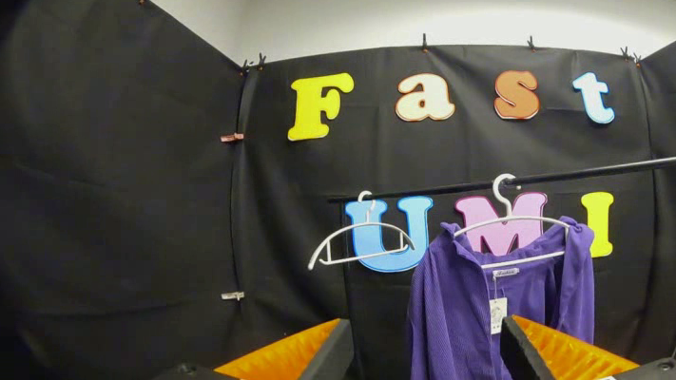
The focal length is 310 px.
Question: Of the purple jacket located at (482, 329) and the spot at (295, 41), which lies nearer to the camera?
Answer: the purple jacket located at (482, 329)

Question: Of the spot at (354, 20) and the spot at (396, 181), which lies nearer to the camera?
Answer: the spot at (396, 181)

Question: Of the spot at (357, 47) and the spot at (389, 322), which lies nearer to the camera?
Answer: the spot at (389, 322)

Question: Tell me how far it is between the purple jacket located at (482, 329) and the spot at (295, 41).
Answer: around 1.955 metres

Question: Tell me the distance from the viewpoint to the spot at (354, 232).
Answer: around 1.145 metres

